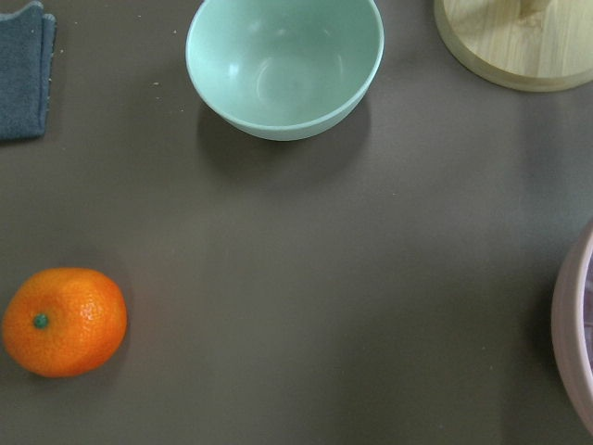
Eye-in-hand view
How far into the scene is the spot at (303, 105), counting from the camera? 12.9 in
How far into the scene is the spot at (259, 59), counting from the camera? 13.3 in
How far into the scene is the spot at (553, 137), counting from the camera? 12.3 in
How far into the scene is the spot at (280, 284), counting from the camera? 12.0 in
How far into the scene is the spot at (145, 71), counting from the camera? 14.2 in
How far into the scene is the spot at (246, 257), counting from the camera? 12.3 in
